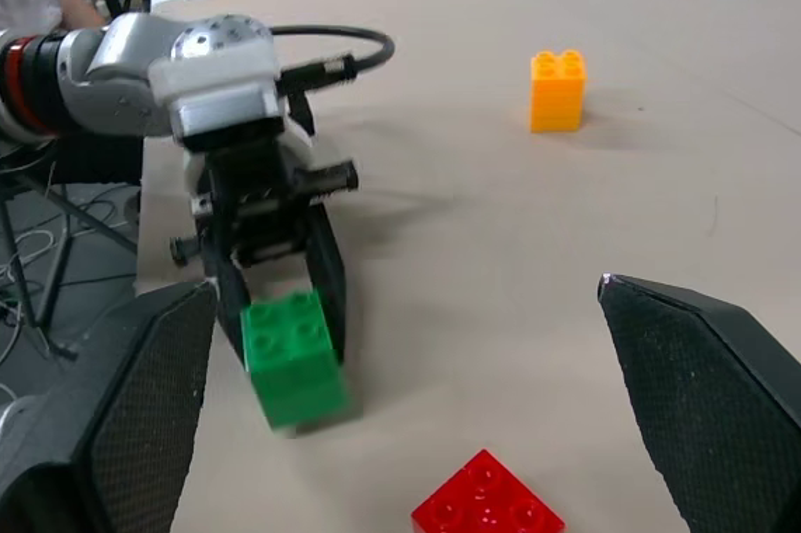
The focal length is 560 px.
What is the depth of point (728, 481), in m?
0.067
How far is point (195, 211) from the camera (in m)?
0.265
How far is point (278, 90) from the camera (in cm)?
27.1
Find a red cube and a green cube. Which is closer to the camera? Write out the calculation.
Red cube: at (483, 523), depth ≈ 14.9 cm
Green cube: at (293, 366), depth ≈ 19.7 cm
Comparison: 14.9 < 19.7
Closer: red cube
